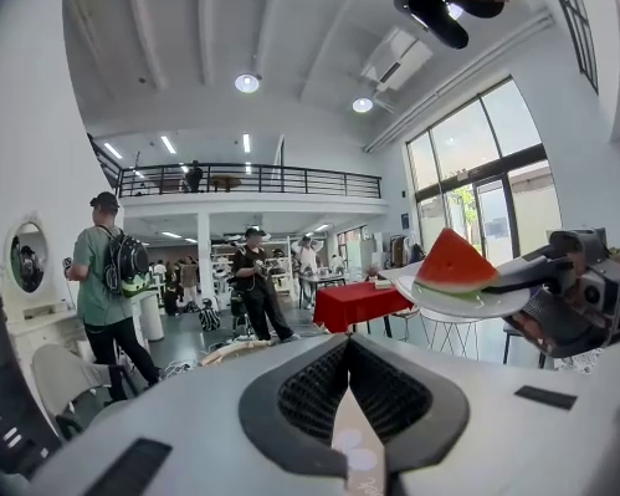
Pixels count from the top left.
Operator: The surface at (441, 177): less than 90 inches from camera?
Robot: No
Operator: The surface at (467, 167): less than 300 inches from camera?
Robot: Yes
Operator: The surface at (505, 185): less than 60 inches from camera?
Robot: No
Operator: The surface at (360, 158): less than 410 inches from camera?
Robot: Yes
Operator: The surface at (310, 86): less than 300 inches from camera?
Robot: Yes
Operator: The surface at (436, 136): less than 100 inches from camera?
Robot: No
